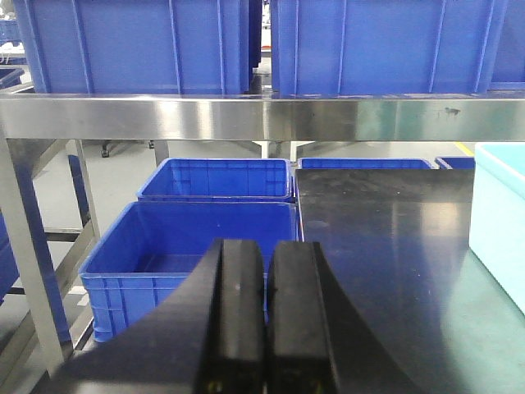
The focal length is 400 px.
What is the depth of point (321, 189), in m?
0.53
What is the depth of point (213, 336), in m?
0.08
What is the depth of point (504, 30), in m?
0.67
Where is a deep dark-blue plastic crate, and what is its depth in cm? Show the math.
Position in the image: (336, 47)
Opposite edges: (272, 48), (496, 48)
Apparent size = 496 - 272 = 224 px
Actual size: about 32.2 cm
Depth = focal length * actual size / apparent size = 400 * 32.2 / 224 = 57.5 cm
